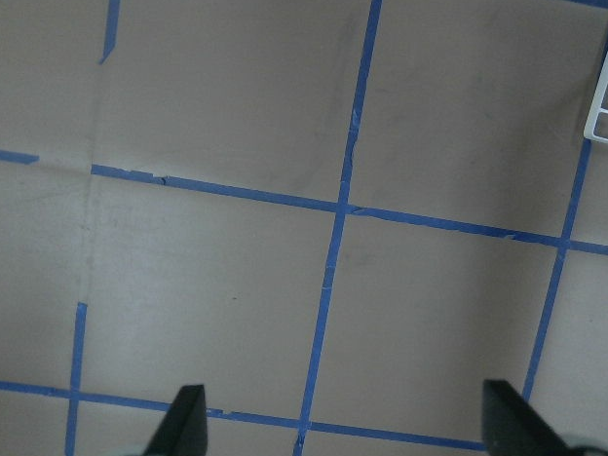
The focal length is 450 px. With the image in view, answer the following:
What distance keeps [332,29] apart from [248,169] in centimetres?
15.6

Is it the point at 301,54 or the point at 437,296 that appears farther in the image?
the point at 437,296

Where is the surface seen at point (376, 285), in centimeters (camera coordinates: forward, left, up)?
(47.3, -7.6, -6.0)

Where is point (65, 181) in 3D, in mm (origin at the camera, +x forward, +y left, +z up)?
(448, 235, 46)

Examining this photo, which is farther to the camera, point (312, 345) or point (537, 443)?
point (312, 345)

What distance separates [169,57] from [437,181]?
289 mm

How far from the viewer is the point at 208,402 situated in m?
0.49

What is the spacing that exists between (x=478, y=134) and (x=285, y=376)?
1.053 ft

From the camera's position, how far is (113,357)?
0.47 meters

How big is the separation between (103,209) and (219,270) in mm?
130

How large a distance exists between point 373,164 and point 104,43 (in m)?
0.28

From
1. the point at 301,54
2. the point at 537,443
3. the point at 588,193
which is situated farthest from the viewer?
the point at 588,193

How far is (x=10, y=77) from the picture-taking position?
0.43m

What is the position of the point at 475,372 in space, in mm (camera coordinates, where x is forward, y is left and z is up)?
(490, -187, -157)

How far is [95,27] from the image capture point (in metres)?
0.43

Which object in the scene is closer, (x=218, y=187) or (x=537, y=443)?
(x=537, y=443)

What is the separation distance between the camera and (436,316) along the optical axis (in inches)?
18.90

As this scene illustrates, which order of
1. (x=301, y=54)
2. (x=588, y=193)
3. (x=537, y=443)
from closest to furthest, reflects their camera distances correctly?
(x=537, y=443), (x=301, y=54), (x=588, y=193)

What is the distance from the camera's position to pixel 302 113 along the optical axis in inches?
17.55

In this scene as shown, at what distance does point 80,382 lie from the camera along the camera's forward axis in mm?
478

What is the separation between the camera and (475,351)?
487 mm

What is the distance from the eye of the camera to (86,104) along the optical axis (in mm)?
438

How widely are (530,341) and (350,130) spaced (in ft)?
0.98
